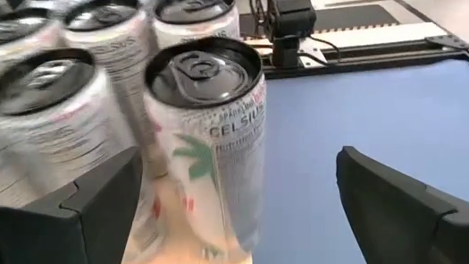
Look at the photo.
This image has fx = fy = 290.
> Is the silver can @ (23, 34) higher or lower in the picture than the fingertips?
Higher.
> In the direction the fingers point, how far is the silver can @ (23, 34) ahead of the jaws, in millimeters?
93 millimeters.
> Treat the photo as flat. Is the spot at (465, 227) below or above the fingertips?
Below.
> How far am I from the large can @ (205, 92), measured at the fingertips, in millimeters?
40 millimeters.
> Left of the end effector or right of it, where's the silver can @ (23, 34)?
Left.
